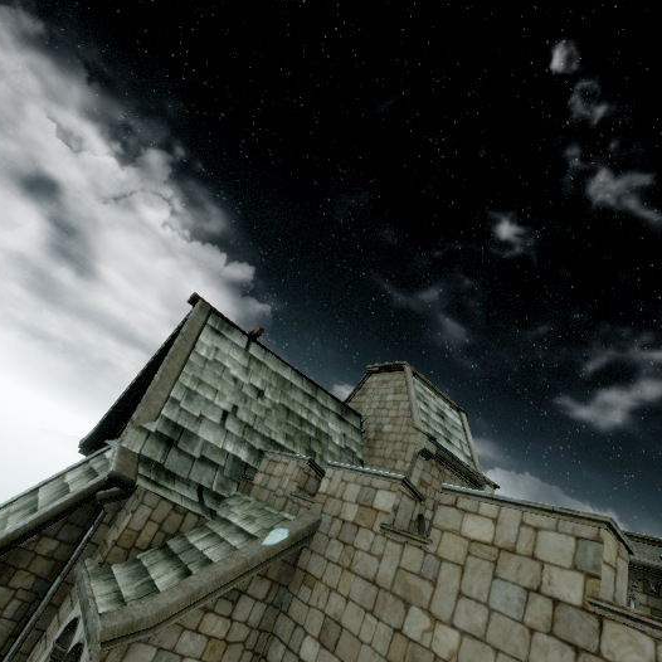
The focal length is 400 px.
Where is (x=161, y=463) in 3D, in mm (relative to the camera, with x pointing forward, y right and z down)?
(10238, -4289, 3483)

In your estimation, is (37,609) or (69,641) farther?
(37,609)

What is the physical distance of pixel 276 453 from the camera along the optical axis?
1104 cm

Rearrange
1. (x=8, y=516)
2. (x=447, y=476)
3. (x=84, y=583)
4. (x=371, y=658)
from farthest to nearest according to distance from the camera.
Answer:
(x=447, y=476) > (x=8, y=516) > (x=84, y=583) > (x=371, y=658)

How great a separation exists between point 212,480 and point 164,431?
1856 millimetres

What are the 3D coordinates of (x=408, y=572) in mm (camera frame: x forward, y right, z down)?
(6028, 1144, 3641)

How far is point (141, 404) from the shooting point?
10.8 m

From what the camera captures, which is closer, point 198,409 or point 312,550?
point 312,550

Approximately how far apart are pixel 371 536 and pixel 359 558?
393 mm

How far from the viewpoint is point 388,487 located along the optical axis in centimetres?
732

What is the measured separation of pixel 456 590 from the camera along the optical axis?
17.6ft

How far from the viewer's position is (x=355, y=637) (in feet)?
19.8

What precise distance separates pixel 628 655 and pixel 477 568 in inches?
67.9

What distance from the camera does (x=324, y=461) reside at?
14.7 metres

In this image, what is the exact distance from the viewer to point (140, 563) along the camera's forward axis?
27.5 ft

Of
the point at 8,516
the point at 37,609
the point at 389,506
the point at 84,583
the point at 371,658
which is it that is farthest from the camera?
the point at 8,516

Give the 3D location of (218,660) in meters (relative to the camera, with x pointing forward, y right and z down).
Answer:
(6.82, -1.89, 5.58)

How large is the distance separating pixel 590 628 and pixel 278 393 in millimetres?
11828

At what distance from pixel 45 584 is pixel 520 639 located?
9588 mm

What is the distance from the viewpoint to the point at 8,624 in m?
8.39

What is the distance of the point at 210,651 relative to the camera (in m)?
6.78

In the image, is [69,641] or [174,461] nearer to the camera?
[69,641]

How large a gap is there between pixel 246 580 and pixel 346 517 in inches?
82.0
